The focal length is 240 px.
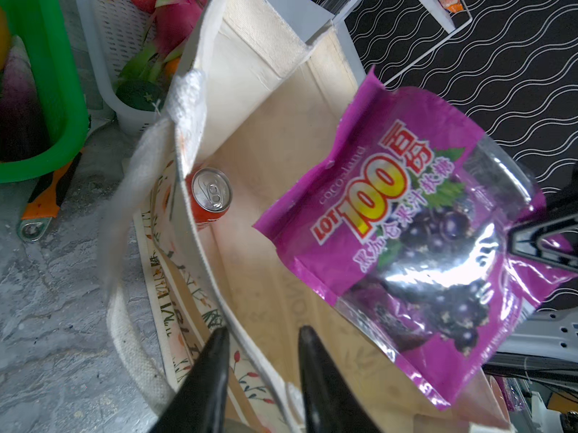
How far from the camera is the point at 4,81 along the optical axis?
0.766 ft

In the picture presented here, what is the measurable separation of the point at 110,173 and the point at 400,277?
0.361 meters

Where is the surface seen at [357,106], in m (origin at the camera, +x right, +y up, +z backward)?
(0.044, 0.069, -0.163)

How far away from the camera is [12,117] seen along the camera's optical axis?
22.6 centimetres

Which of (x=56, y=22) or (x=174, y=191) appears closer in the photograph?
(x=174, y=191)

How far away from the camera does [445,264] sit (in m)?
0.162

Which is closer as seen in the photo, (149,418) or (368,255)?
(368,255)

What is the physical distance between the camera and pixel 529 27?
1.656ft

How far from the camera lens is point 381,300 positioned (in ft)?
0.534

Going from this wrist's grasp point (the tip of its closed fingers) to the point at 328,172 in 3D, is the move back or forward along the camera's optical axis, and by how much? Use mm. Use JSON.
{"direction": "forward", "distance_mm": 74}

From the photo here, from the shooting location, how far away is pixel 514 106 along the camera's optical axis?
1.802 feet

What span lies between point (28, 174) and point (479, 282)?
0.352 m

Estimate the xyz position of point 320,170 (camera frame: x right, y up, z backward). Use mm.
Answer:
(21, 31, -170)

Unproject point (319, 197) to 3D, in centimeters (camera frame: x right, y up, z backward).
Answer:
(2.0, 1.3, -16.7)

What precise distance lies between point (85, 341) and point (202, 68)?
30.9 centimetres

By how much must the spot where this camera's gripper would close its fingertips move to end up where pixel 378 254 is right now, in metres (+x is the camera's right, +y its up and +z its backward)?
(0.065, 0.024, -0.063)

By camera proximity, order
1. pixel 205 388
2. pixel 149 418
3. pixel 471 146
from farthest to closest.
pixel 149 418, pixel 471 146, pixel 205 388

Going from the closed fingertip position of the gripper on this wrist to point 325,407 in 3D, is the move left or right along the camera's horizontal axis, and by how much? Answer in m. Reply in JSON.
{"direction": "right", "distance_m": 0.019}

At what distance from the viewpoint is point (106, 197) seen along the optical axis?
30.0 cm

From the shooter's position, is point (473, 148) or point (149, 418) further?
point (149, 418)

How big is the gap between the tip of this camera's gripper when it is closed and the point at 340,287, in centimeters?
7.8

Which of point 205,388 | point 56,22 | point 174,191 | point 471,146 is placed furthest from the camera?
point 56,22

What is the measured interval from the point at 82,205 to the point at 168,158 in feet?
0.901

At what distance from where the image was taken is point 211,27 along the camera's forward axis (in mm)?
114

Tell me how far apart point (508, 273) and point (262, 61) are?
211 millimetres

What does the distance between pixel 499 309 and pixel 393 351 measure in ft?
0.227

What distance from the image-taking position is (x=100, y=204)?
0.294m
